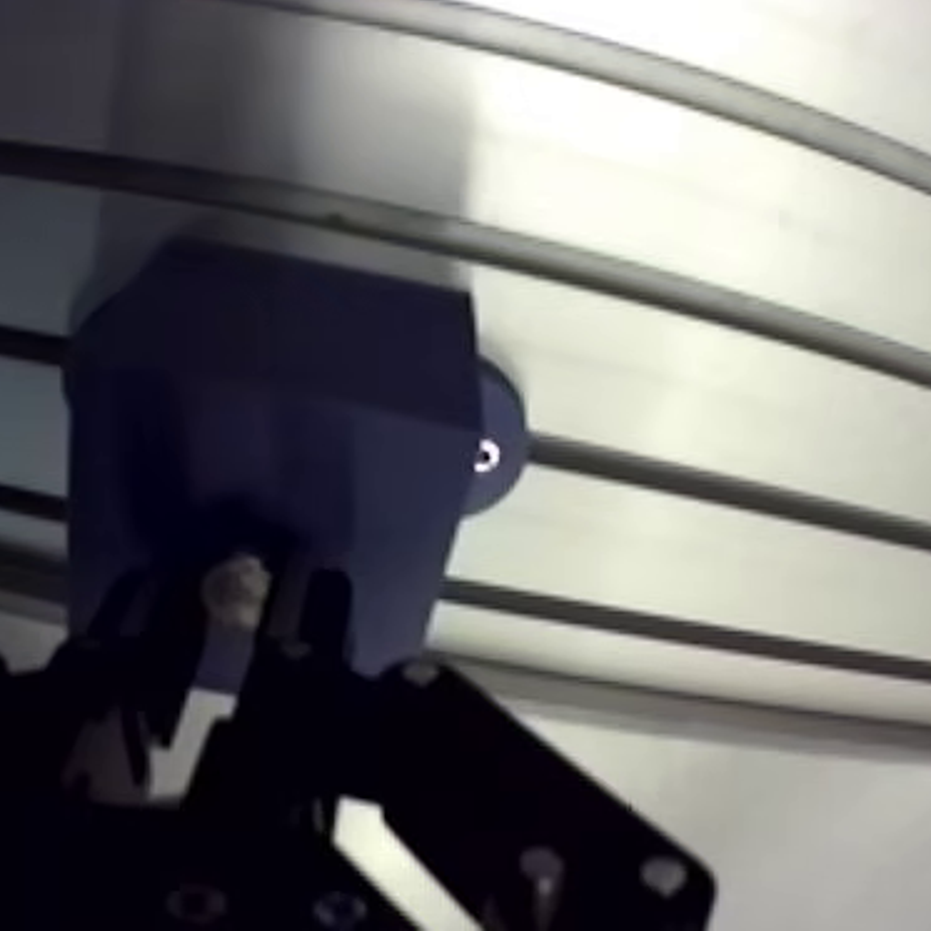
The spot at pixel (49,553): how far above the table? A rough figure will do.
0 millimeters

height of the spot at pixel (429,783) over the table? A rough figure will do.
132 millimeters

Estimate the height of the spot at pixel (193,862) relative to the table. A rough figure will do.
161 millimeters

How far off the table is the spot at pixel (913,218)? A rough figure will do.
0 millimeters

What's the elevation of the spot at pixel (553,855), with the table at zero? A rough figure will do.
154 millimeters

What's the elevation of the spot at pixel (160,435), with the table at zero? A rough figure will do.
72 millimeters

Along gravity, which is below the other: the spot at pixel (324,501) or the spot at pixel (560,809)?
The spot at pixel (324,501)

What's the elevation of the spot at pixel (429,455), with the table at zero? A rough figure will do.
72 millimeters

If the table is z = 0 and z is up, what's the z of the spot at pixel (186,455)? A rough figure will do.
73 millimeters

